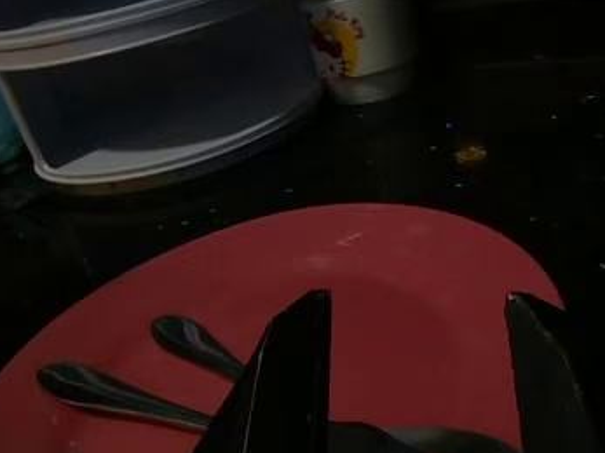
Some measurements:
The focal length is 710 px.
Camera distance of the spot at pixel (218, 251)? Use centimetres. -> 35.1 cm
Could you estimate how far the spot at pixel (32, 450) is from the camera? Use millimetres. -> 266 mm
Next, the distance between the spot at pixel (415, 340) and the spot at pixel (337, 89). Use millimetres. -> 323 mm
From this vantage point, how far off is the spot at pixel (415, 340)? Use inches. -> 10.5 in
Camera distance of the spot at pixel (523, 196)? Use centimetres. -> 36.2 cm
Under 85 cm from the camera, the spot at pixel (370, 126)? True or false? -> true
